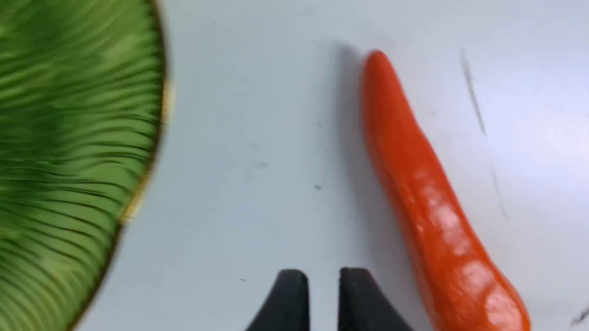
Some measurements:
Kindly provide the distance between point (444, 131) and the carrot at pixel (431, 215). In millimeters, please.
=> 41
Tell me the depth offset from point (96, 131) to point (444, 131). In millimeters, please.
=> 40
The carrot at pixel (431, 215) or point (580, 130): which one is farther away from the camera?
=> point (580, 130)
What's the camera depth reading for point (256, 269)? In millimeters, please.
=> 231
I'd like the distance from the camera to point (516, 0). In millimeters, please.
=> 231
